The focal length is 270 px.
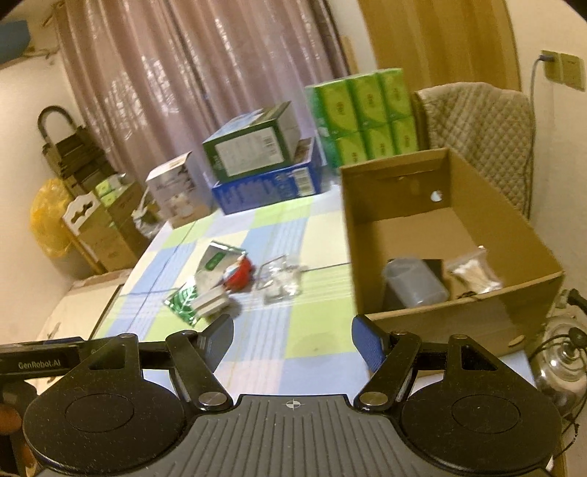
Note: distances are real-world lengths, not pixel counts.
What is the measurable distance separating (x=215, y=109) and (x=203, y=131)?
0.186 metres

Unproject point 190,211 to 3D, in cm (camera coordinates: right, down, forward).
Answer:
(-30.1, -12.7, 77.9)

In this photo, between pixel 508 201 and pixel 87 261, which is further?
pixel 87 261

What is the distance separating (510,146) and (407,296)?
0.749 m

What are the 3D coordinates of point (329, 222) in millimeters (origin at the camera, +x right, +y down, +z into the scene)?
(80, -68, 582)

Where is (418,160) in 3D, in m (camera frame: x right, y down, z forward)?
(0.227, -0.169, 0.436)

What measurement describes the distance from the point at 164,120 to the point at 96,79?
711 mm

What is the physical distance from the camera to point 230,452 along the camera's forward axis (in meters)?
0.041

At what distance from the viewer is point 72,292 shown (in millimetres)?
1363

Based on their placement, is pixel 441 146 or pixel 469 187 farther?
pixel 441 146

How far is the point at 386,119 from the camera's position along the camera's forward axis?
0.595 metres

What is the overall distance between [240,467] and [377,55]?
84.4 cm

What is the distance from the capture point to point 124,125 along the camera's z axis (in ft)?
5.078

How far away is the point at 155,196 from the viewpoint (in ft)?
2.399

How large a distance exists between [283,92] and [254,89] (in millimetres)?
170

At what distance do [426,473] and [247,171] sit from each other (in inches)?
27.52

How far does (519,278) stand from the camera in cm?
25.2

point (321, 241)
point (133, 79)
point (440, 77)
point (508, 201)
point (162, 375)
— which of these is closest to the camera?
point (508, 201)

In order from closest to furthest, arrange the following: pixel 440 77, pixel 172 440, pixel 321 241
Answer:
pixel 172 440
pixel 321 241
pixel 440 77

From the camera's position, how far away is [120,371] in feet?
0.196

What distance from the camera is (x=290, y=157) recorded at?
639 millimetres

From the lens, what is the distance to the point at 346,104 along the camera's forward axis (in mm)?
560

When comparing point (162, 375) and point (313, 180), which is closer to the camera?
point (162, 375)
